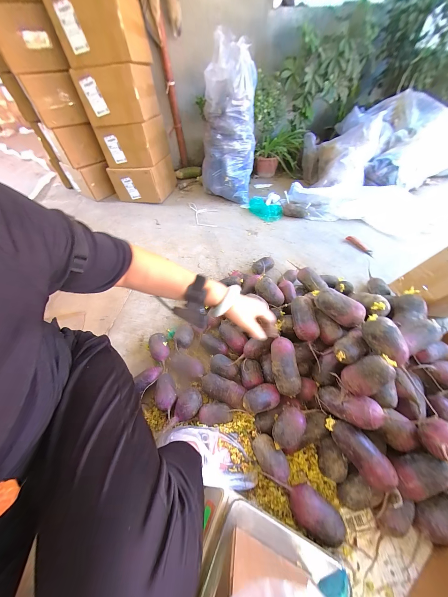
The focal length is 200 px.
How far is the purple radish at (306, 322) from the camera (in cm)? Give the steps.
Edges: (298, 296), (310, 342)
Physical span ≈ 14.0 cm
Apparent span = √((310 − 298)² + (342 − 296)²) = 48 px
Distance = focal length × physical span / apparent span = 200 × 14.0 / 48 = 58.3 cm
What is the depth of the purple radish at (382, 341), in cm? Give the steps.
Edges: (366, 321), (407, 362)
Physical span ≈ 13.4 cm
Apparent span = √((407 − 366)² + (362 − 321)²) = 58 px
Distance = focal length × physical span / apparent span = 200 × 13.4 / 58 = 46.2 cm
